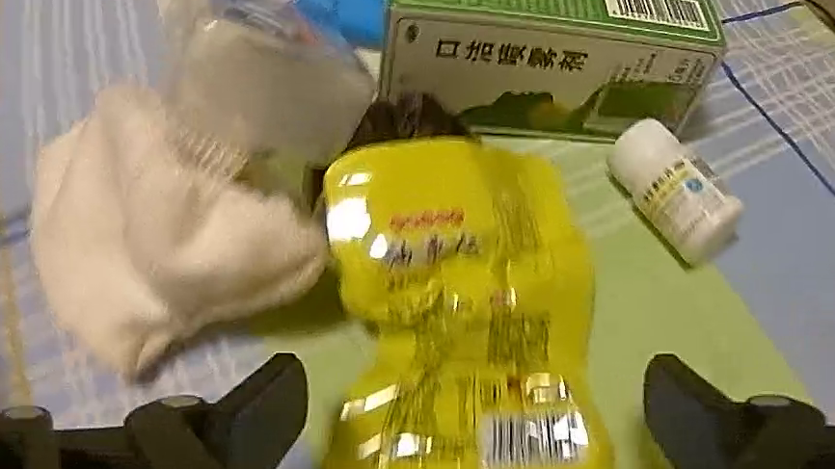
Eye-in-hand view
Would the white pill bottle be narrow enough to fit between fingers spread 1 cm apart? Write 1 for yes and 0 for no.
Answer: 0
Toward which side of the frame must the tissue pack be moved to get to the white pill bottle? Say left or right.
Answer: right
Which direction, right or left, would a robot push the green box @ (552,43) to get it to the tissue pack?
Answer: left
